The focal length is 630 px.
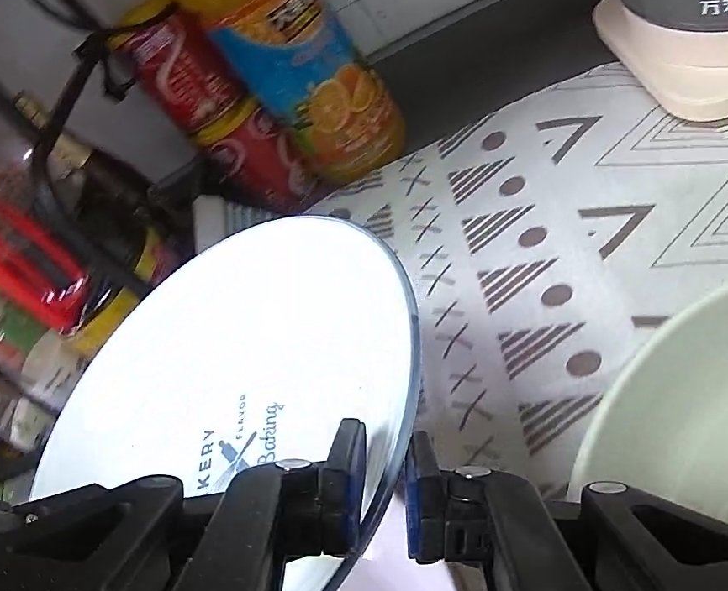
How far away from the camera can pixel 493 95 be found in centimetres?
42.9

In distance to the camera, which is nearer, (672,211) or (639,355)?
(639,355)

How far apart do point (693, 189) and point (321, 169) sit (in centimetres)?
25.8

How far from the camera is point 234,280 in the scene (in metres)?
0.207

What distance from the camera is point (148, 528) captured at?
7.6 centimetres

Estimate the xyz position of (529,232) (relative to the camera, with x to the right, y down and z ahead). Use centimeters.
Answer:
(9.4, -3.6, 35.0)

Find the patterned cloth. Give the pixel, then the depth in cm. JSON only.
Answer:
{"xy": [704, 206], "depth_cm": 29.5}

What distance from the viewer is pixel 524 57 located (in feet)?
1.420

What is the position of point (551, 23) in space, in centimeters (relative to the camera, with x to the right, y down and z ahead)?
(14.1, -20.8, 43.1)

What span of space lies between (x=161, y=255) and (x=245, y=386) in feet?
0.749

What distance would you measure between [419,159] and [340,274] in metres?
0.269

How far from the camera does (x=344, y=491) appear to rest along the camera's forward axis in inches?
4.00

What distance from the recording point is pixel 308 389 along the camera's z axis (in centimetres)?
17.7

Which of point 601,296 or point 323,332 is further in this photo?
point 601,296

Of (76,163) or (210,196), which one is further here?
(210,196)

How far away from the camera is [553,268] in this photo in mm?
327

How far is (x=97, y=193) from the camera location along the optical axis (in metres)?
0.377

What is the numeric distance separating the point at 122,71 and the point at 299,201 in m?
0.169
